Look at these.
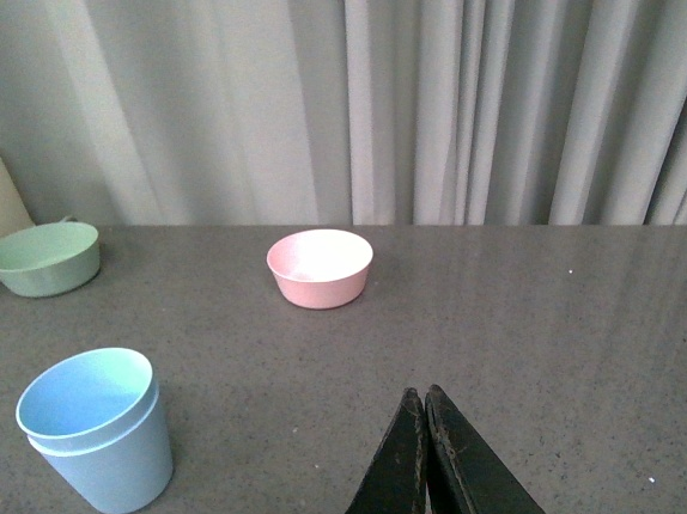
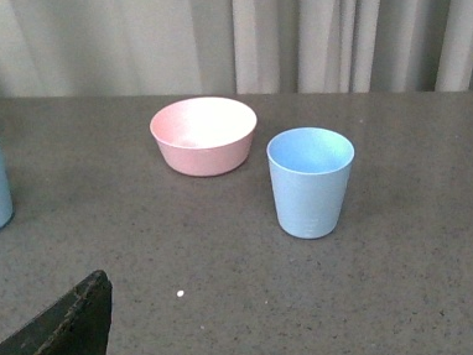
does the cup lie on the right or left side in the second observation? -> right
